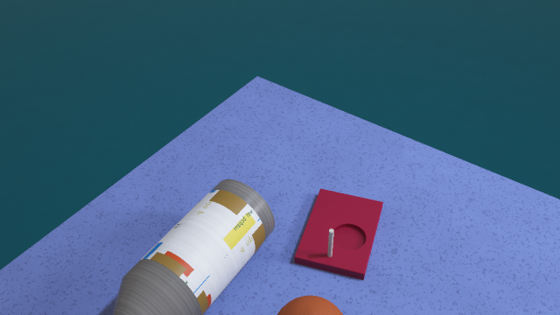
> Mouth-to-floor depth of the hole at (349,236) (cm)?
0.5
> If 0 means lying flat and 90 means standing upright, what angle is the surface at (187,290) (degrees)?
49
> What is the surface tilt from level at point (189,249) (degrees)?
13
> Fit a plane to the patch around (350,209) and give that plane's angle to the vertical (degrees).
90
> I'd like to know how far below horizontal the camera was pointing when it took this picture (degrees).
42
